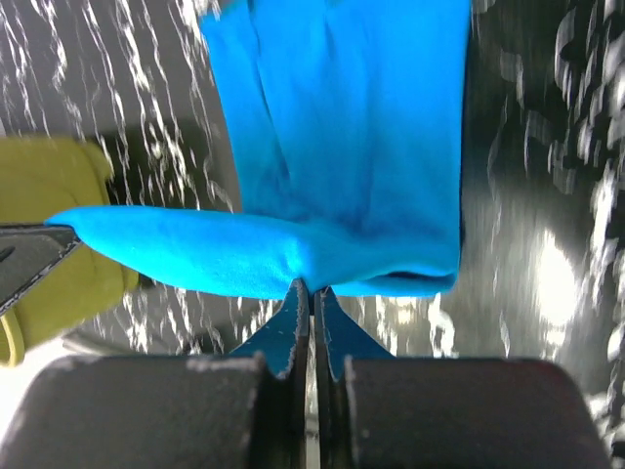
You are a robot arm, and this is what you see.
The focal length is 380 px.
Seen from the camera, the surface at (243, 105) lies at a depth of 34 centimetres.
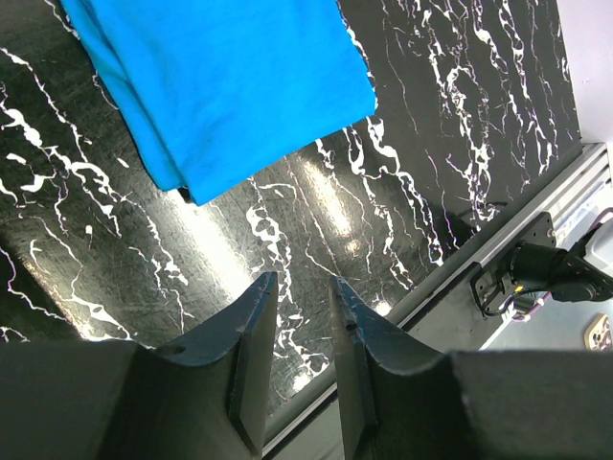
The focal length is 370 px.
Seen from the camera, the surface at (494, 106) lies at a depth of 51 centimetres.
